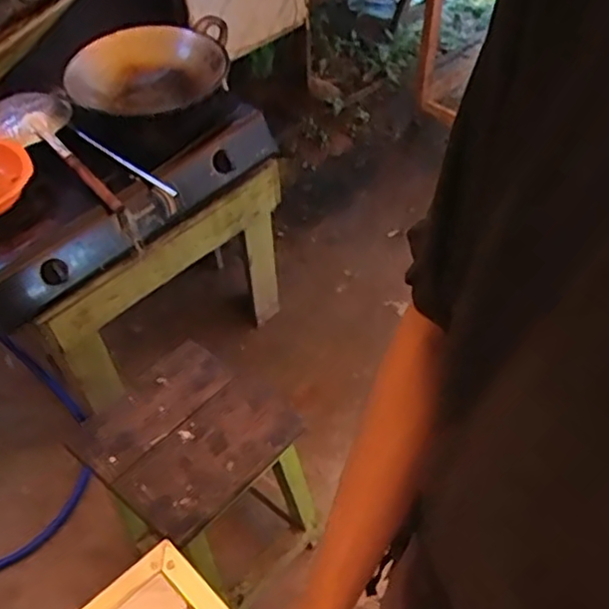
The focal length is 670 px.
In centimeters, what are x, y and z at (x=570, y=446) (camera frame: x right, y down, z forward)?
(12.5, 6.7, 30.7)

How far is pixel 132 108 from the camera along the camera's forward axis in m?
1.387

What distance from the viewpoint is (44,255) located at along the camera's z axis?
4.236 feet

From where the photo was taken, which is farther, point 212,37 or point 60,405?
point 60,405

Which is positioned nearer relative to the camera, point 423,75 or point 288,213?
point 288,213

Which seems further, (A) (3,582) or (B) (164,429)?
(A) (3,582)

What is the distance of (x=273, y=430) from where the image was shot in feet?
3.675

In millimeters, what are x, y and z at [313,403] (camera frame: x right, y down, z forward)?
(23, 246, 1651)

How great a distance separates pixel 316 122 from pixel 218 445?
162.4 cm

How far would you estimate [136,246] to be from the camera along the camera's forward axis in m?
1.347

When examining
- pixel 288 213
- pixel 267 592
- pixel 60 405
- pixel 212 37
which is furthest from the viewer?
pixel 288 213

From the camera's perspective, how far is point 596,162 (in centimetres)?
26.8

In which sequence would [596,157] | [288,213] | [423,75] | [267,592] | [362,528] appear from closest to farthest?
[596,157], [362,528], [267,592], [288,213], [423,75]

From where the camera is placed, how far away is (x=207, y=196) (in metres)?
1.430

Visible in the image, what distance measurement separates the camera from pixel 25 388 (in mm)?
1782

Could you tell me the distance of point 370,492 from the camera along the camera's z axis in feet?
1.547

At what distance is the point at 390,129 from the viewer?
99.95 inches

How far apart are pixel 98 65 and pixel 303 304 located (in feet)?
2.640

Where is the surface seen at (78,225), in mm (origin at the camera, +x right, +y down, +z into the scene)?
(-442, -152, 1345)

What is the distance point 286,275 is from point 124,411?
2.989 feet

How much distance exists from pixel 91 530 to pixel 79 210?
69.3cm

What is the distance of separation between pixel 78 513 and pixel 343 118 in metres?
1.647

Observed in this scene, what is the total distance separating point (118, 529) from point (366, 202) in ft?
4.318
